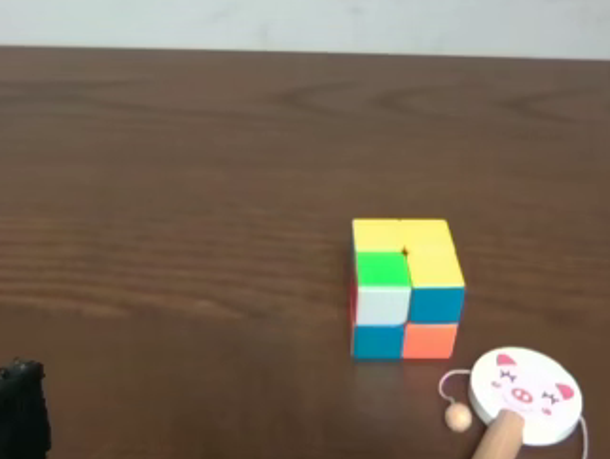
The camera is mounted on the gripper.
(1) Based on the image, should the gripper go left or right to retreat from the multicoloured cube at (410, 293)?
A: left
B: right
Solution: A: left
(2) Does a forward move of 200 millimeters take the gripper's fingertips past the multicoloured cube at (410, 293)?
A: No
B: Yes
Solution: B: Yes
